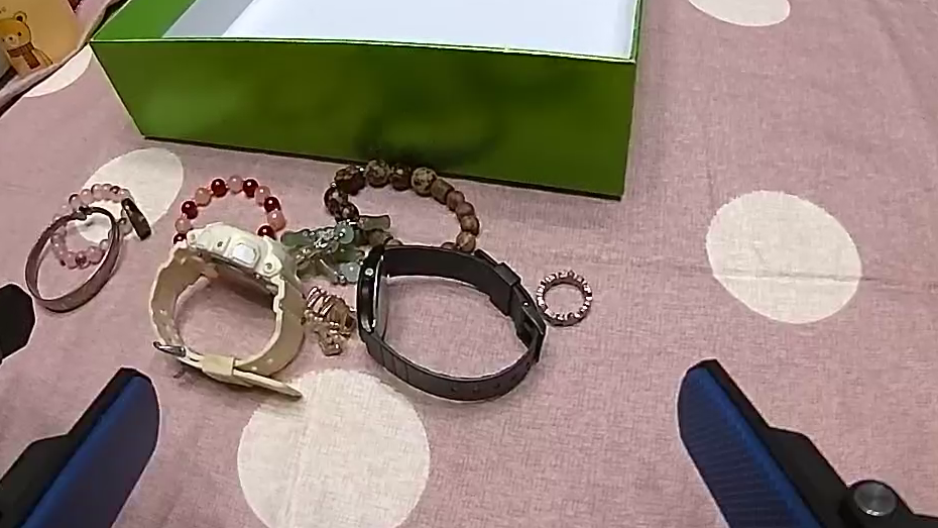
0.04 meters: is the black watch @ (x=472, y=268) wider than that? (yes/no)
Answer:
Yes.
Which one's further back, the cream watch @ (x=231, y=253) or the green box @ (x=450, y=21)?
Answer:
It's the green box.
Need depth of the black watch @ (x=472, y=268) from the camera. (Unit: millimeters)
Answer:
237 millimeters.
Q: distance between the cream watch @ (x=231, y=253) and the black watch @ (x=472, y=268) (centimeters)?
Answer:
The distance is about 9.2 centimeters.
